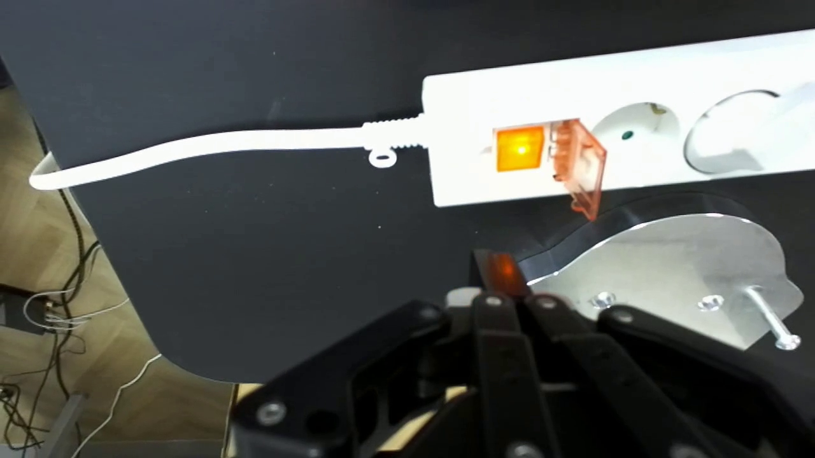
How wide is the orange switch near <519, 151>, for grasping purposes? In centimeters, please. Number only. 2.0
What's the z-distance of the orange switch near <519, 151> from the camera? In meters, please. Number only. 0.202
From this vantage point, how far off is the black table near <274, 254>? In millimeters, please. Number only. 292
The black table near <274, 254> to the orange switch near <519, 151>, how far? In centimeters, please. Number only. 16.7
